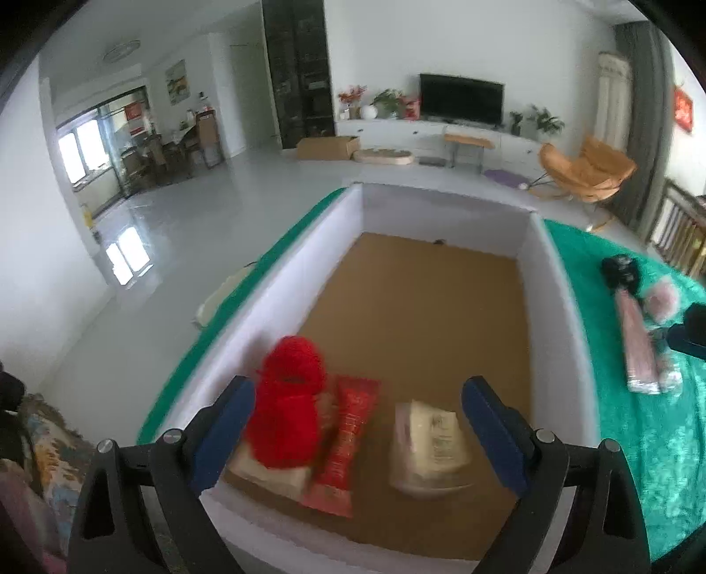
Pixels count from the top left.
(1) Camera-wise, the red packet or the point at x=584, y=239, which is closer?
Solution: the red packet
(2) Which is nearer to the camera, would you say: the white-walled box @ x=446, y=220 or the point at x=501, y=454?
Solution: the point at x=501, y=454
(3) Say the depth of the point at x=445, y=285.
Solution: 39.2cm
(4) camera to the point at x=578, y=284 distance pls
Solution: 37.4cm
